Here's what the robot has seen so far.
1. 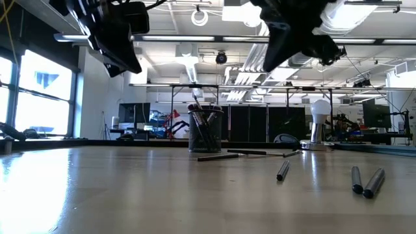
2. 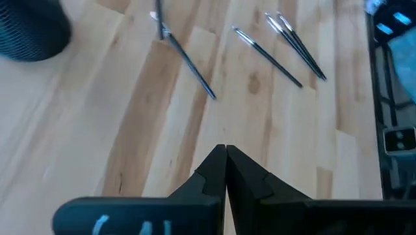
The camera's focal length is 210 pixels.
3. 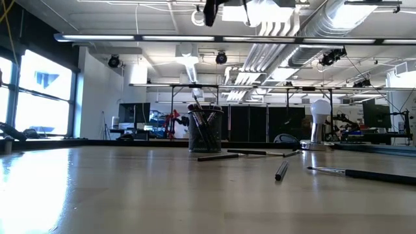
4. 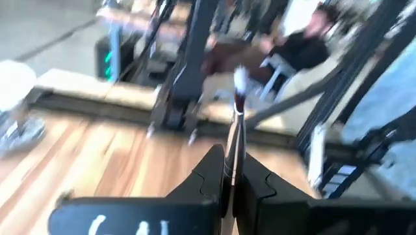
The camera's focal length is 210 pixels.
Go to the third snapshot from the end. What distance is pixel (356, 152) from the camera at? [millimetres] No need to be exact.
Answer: 338 mm or so.
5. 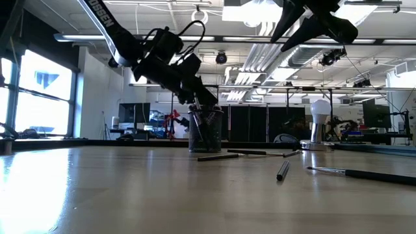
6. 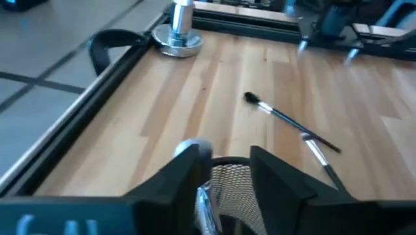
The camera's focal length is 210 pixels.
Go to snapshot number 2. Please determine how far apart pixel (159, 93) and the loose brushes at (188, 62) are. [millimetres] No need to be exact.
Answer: Around 59 mm.
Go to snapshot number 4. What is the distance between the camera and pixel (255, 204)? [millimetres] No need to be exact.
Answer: It's about 63 mm away.
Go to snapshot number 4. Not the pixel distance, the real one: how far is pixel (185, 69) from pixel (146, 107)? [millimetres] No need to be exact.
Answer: They're about 196 mm apart.
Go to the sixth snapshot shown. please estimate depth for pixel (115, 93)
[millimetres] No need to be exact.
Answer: 315 mm, roughly.
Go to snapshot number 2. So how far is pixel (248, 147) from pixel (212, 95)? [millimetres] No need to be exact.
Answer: Best guess: 82 mm.
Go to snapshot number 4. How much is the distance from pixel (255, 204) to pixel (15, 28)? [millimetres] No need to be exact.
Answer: Close to 3717 mm.
